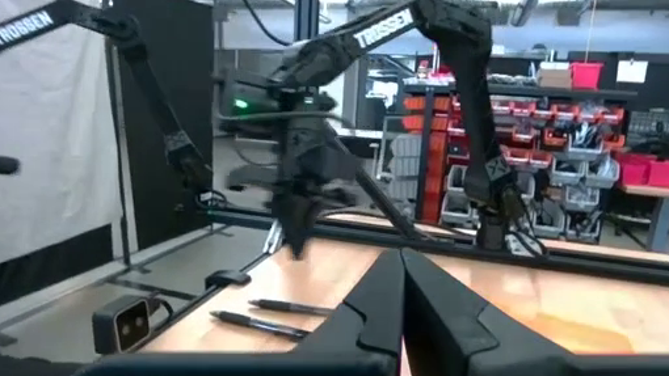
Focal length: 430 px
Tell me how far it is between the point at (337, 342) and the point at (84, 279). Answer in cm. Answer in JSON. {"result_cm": 279.9}
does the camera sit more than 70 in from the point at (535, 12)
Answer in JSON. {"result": true}
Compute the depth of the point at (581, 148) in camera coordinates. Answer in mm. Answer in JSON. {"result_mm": 2001}
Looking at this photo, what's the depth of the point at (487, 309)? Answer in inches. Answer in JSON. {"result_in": 2.7}
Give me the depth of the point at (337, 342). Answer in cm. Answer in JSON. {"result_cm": 6.0}
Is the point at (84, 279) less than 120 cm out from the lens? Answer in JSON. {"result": false}
